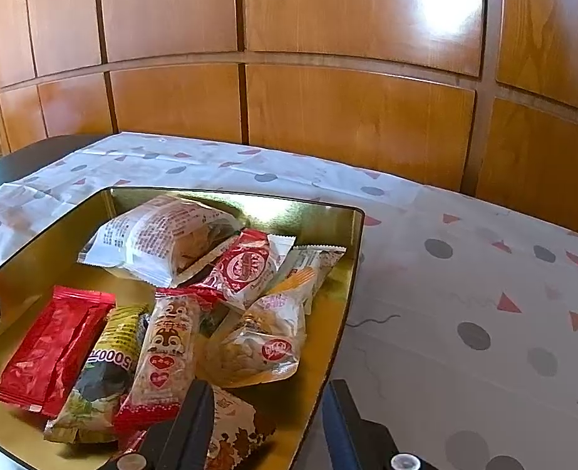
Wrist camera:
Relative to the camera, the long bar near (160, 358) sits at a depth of 17.9 cm.
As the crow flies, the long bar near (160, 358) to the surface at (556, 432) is 25.9 cm.
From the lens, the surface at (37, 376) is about 19.8 cm away.
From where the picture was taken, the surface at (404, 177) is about 56.1 cm away.
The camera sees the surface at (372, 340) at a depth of 26.4 cm.
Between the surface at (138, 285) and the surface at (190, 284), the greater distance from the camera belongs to the surface at (138, 285).
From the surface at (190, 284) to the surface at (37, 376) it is 12.6 cm.
